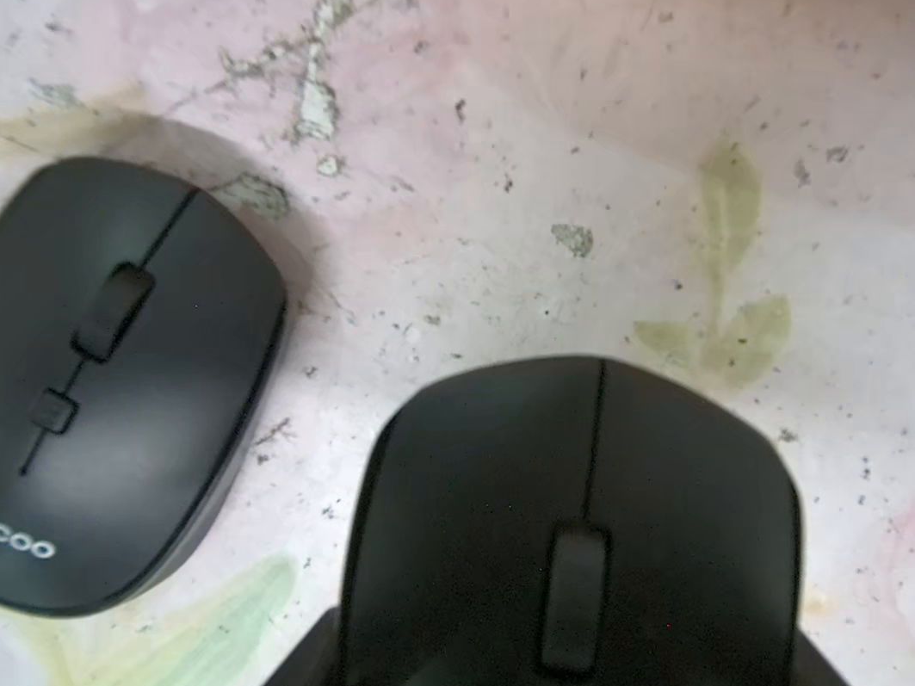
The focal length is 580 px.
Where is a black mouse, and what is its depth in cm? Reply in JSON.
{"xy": [77, 411], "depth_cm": 10.5}
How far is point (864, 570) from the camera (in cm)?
15.1
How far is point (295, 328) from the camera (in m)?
0.130
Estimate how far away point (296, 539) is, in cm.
14.4
